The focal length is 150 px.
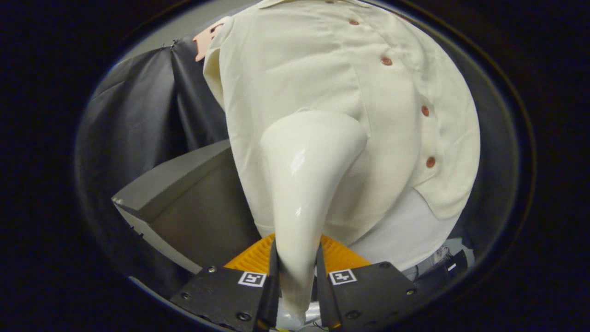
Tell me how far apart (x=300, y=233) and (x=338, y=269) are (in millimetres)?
40

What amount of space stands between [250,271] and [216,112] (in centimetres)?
68.2

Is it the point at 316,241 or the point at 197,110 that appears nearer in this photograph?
the point at 316,241

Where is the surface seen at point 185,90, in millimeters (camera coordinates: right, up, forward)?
(-568, 466, 477)

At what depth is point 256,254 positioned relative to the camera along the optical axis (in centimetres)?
9.5

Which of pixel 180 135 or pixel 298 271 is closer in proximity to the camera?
pixel 298 271

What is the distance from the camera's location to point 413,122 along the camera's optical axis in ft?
0.565

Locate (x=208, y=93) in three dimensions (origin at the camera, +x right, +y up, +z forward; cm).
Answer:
(-40.8, 40.1, 49.7)

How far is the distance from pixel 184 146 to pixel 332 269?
82.5cm

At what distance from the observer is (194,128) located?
1.897ft

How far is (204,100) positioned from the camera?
515mm

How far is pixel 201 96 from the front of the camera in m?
0.503

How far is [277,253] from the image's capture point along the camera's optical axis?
10.3 centimetres

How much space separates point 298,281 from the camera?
0.313 ft

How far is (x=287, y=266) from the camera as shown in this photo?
95 millimetres

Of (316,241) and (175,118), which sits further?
(175,118)

